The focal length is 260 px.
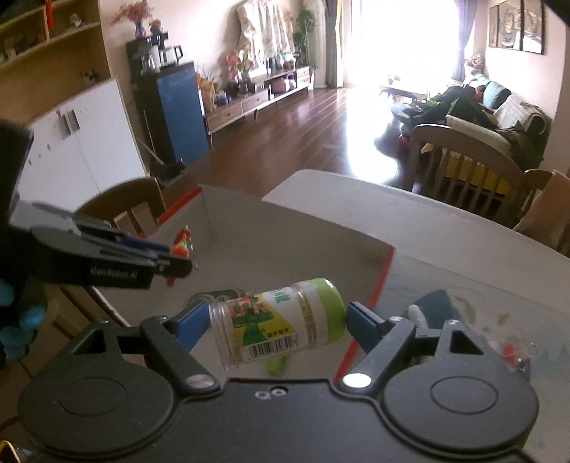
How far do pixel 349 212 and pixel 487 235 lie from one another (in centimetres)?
29.0

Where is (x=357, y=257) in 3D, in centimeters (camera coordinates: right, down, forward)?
(9.4, 1.8, 31.1)

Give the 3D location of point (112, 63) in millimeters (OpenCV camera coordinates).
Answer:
(-1359, -1442, 1410)

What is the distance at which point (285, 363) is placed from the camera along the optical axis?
0.275 metres

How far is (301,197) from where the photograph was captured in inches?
19.90

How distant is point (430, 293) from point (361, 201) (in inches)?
8.84

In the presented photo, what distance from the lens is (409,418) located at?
39 millimetres

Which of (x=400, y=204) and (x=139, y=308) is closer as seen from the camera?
(x=139, y=308)

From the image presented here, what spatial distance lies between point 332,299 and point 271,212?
0.240m

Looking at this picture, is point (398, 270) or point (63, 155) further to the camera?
point (63, 155)

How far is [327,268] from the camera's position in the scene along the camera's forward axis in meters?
0.347

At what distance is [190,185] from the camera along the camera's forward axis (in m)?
2.156

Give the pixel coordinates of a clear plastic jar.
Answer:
[281,322]

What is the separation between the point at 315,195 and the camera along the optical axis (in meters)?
0.506

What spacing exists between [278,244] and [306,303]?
0.253 meters

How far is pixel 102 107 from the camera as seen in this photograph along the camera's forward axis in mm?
1308

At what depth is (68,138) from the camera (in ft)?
3.785

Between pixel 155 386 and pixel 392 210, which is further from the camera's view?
pixel 392 210
